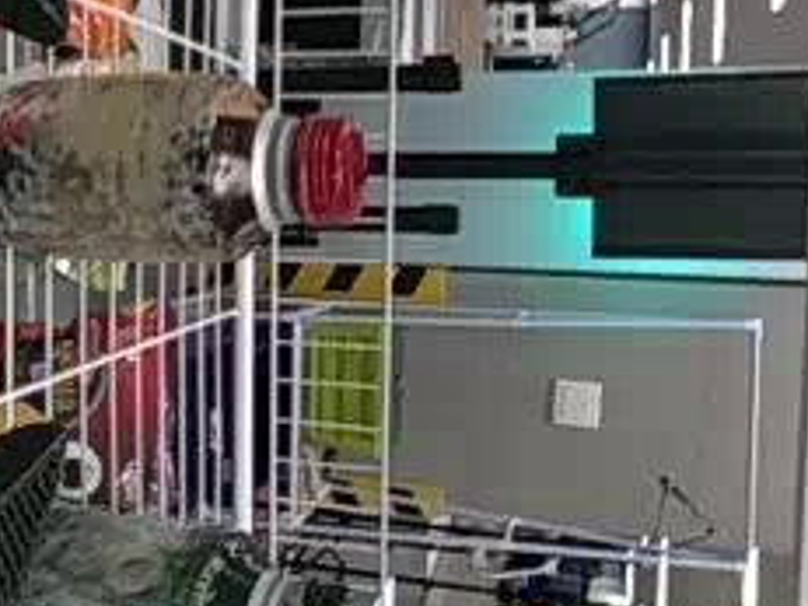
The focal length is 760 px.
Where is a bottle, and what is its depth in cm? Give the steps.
Position in the image: (152, 169)
Endpoints: (171, 75), (171, 260)
Span in the image = 260 - 75 = 185 px
Real span ≈ 6.3 cm
Depth = focal length · real span / span in the image = 760 · 6.3 / 185 = 25.9 cm
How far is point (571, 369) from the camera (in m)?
2.043
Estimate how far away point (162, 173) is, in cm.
24.1
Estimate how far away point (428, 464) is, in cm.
215.3
